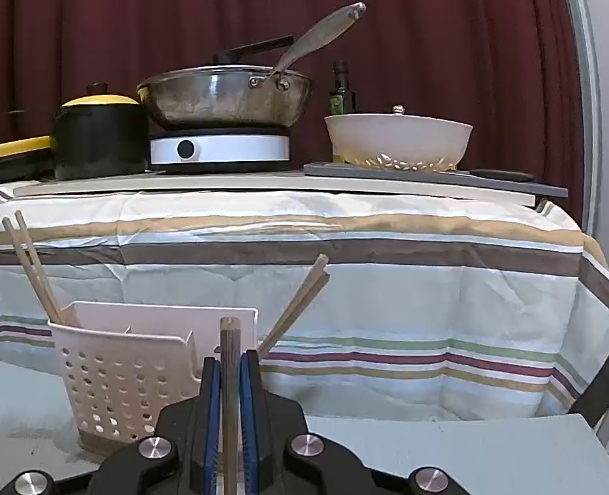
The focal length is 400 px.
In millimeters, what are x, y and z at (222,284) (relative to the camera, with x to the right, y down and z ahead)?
(-102, 47, 493)

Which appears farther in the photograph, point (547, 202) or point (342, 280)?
point (547, 202)

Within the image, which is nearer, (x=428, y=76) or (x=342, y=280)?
(x=342, y=280)

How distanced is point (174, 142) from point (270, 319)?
1.056 feet

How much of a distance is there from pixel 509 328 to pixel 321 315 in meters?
0.245

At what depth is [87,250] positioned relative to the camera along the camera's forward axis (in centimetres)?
50.5

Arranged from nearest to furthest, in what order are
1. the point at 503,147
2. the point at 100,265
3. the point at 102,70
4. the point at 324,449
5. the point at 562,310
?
the point at 324,449
the point at 562,310
the point at 100,265
the point at 503,147
the point at 102,70

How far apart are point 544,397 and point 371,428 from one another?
259mm

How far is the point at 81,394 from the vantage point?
0.309 m

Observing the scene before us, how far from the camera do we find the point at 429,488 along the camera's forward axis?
65mm

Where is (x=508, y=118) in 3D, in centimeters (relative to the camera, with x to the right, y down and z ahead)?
(50.2, -30.7, 83.4)

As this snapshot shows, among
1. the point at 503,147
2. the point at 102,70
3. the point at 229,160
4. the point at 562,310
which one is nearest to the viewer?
the point at 562,310

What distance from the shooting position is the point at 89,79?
0.945m

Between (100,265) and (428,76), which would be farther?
(428,76)

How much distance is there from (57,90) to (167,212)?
33.14 inches

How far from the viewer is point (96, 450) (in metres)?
0.322

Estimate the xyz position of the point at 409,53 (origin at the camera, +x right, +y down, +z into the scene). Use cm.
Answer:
(27.8, -47.8, 89.0)

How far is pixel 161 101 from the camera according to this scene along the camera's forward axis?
58.8 cm

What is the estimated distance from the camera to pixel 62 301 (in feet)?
1.739

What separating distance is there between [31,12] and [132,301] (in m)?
1.072

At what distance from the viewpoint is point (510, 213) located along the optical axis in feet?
1.516

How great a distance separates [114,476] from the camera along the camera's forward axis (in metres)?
0.060

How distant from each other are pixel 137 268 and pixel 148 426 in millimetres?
246
